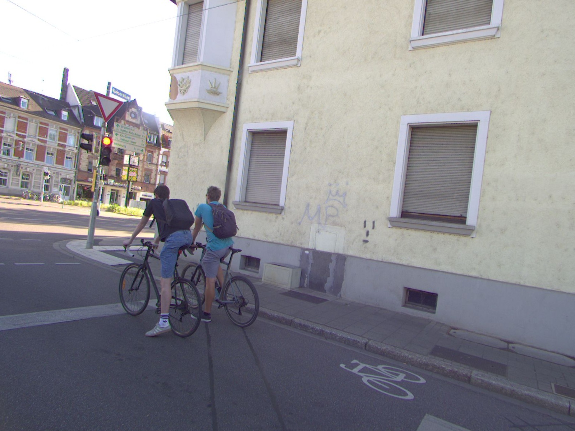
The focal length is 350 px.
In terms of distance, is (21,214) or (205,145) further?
(21,214)

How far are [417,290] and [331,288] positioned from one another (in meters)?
1.76

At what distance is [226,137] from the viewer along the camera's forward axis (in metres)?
9.35

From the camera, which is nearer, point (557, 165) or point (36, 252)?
point (557, 165)

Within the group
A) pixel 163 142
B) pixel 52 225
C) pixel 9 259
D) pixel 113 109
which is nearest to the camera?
pixel 9 259

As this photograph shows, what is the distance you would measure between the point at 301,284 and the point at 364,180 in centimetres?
251

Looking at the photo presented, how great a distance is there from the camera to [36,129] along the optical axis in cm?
5184

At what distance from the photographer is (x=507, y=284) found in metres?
5.53

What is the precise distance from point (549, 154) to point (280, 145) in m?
5.37

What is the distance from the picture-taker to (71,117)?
56673 millimetres

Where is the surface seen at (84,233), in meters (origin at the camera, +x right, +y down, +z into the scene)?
(-8.15, 0.71, 14.72)

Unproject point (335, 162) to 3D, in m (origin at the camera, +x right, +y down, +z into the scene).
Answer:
(1.04, -1.08, 7.50)

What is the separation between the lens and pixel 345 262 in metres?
7.14

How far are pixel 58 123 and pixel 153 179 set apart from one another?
57.6ft

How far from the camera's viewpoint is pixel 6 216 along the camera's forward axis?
16.8 meters

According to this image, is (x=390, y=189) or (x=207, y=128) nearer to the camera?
(x=390, y=189)

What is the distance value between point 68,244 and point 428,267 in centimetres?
1031

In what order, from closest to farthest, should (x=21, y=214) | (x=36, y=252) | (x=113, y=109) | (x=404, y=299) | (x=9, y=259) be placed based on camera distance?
(x=404, y=299) < (x=9, y=259) < (x=36, y=252) < (x=113, y=109) < (x=21, y=214)

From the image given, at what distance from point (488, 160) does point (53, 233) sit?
45.5 ft

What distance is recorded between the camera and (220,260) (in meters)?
5.14

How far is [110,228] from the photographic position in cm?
1805

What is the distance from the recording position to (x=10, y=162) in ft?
162

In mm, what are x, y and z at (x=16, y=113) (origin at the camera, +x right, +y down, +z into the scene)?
(-36145, -13136, 49685)
